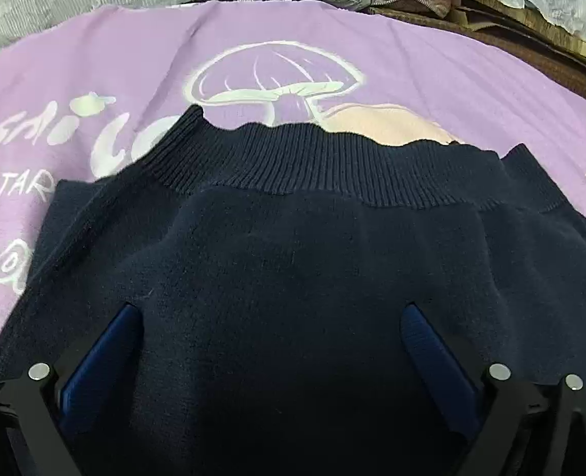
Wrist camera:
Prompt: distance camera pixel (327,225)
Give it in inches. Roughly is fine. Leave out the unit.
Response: 5

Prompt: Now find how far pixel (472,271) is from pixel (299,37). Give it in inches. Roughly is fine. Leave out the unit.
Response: 12

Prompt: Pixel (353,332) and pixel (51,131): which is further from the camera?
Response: pixel (51,131)

